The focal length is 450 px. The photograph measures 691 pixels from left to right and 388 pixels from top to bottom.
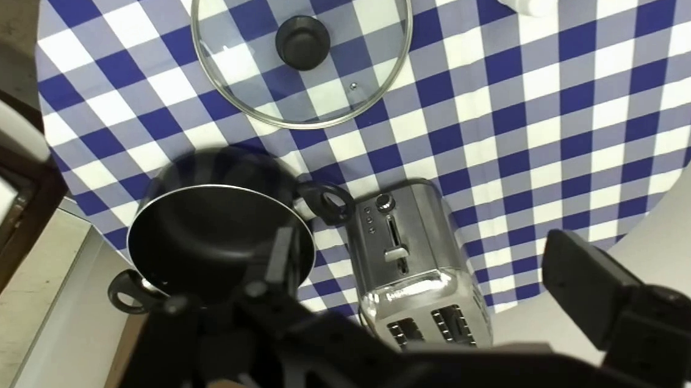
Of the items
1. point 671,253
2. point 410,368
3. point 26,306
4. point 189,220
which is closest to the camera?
point 410,368

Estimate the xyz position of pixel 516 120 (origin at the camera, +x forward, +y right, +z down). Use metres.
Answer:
(0.600, 0.227, -0.098)

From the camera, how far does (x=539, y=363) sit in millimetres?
94

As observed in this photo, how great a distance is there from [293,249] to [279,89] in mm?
434

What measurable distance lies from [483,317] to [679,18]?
0.418 metres

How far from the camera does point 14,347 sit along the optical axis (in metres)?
2.066

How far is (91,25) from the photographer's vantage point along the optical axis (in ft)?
1.606

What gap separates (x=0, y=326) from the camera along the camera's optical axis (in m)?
1.962

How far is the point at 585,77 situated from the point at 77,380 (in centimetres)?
120.1

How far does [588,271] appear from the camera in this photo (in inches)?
5.34

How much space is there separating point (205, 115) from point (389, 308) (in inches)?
13.17

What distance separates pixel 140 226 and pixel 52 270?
1.507 meters

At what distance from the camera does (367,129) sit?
593mm

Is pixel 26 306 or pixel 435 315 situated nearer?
pixel 435 315

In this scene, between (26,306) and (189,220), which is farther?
(26,306)

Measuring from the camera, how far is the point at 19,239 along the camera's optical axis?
847 millimetres

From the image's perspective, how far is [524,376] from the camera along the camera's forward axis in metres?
0.090

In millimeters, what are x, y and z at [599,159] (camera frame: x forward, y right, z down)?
(653, 364, -50)

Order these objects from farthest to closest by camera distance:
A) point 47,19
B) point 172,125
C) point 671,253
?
1. point 671,253
2. point 172,125
3. point 47,19

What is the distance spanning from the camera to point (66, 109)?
0.552 metres

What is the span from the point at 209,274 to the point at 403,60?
41.6 cm

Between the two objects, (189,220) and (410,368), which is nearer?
(410,368)

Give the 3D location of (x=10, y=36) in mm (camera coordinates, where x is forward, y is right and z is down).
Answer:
(1182, -901, -425)
